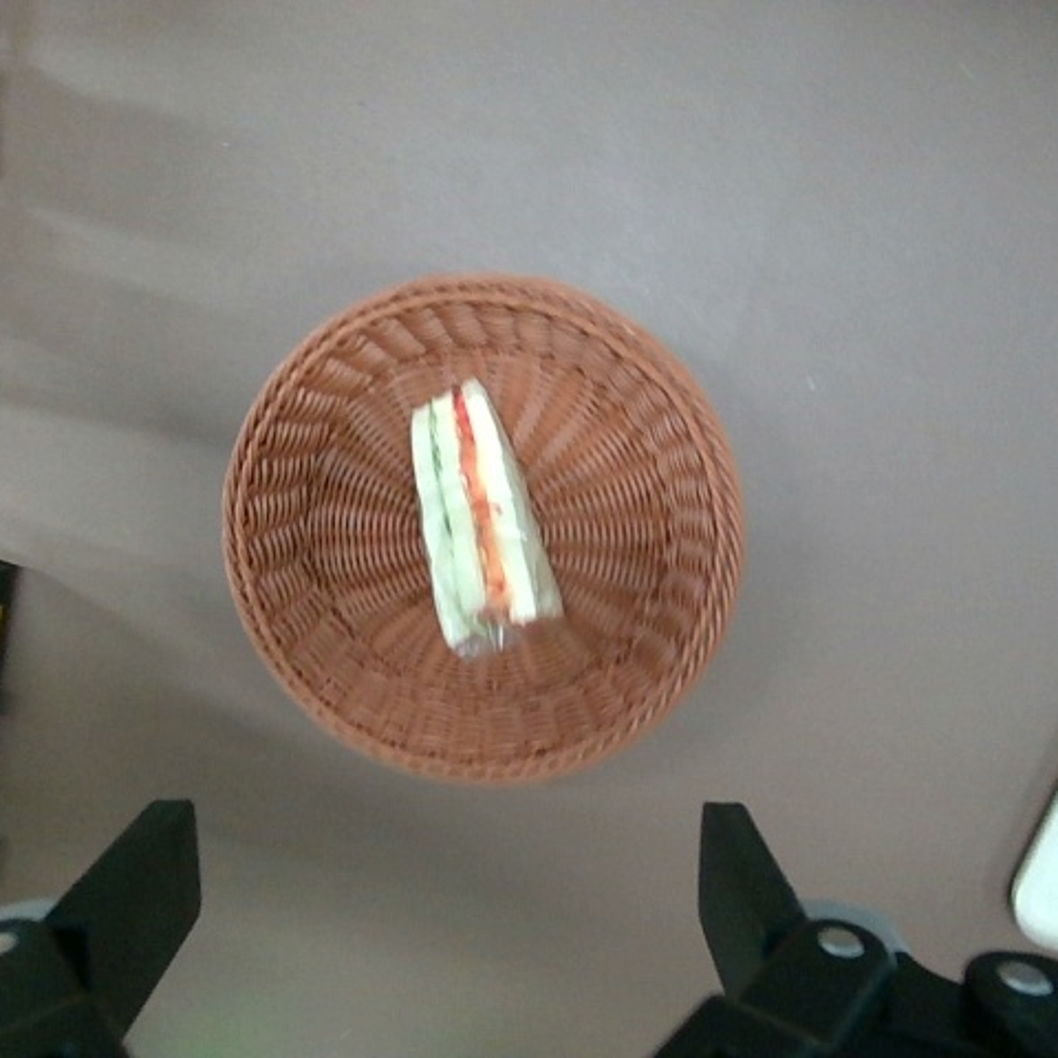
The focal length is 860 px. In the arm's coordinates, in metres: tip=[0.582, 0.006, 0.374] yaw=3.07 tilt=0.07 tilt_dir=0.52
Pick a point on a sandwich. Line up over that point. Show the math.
Sandwich: at (481, 527)
Spot straight below the gripper: (523, 535)
Error right in the picture ~ -0.021 m
Error up in the picture ~ 0.003 m
Picture right, in the arm's axes = (cos(yaw), sin(yaw)) = (cos(3.07), sin(3.07)) = (-0.997, 0.072)
Picture up, in the arm's axes = (-sin(yaw), cos(yaw)) = (-0.072, -0.997)
Move = error right * picture right + error up * picture up = -0.021 * (-0.997, 0.072) + 0.003 * (-0.072, -0.997) = (0.021, -0.005) m
Target = tip + move = (0.582, 0.006) + (0.021, -0.005) = (0.603, 0.001) m
Length of the move = sqrt(0.021**2 + (-0.005)**2) = 0.022 m
Lined up before moving (within 0.02 m)? 0.022 >= 0.02, so no
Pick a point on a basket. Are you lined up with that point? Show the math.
Basket: at (340, 664)
Spot straight below the gripper: (523, 535)
Error right in the picture ~ -0.117 m
Error up in the picture ~ -0.097 m
Picture right, in the arm's axes = (cos(yaw), sin(yaw)) = (cos(3.07), sin(3.07)) = (-0.997, 0.072)
Picture up, in the arm's axes = (-sin(yaw), cos(yaw)) = (-0.072, -0.997)
Move = error right * picture right + error up * picture up = -0.117 * (-0.997, 0.072) + (-0.097) * (-0.072, -0.997) = (0.124, 0.088) m
Target = tip + move = (0.582, 0.006) + (0.124, 0.088) = (0.706, 0.094) m
Length of the move = sqrt(0.124**2 + 0.088**2) = 0.152 m
Lined up (within 0.02 m)? 0.152 >= 0.02, so no
